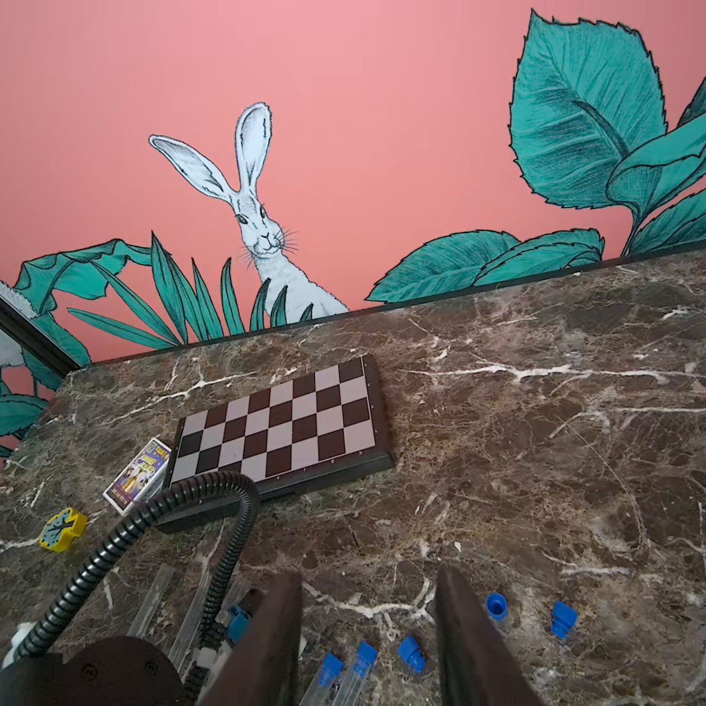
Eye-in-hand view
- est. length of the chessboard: 28.1 cm
